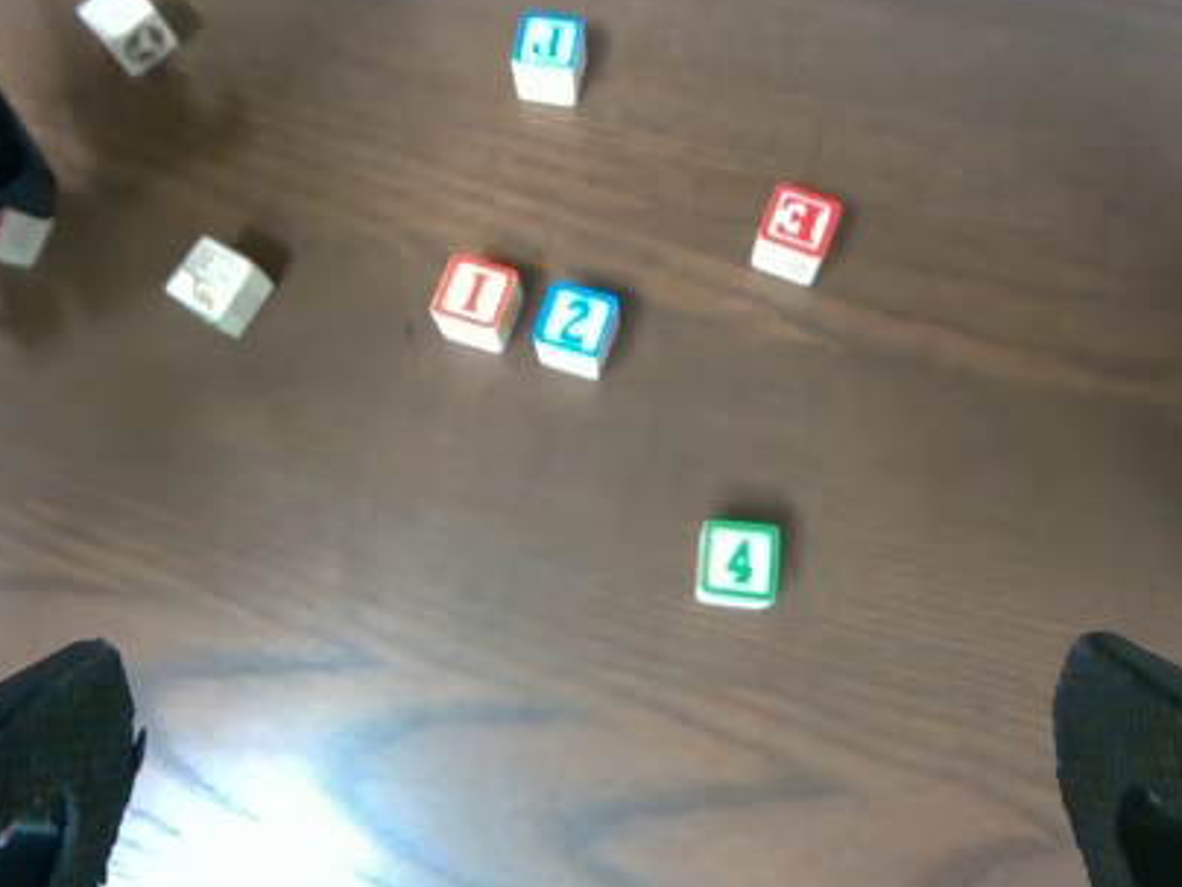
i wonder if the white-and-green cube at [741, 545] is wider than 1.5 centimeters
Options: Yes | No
Yes
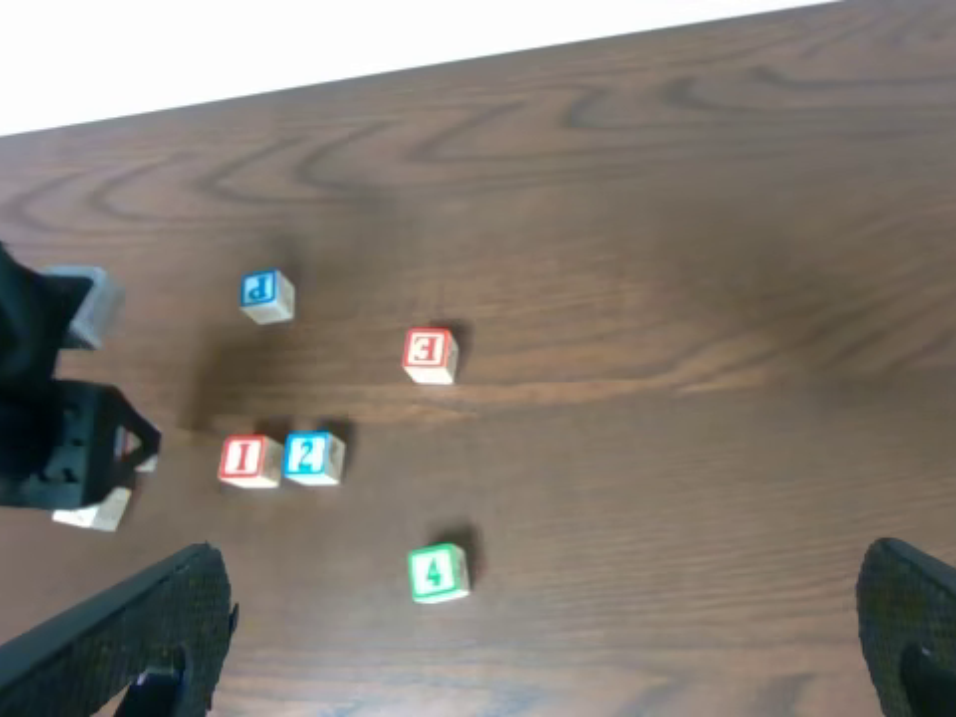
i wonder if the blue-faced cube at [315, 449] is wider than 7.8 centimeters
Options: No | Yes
No
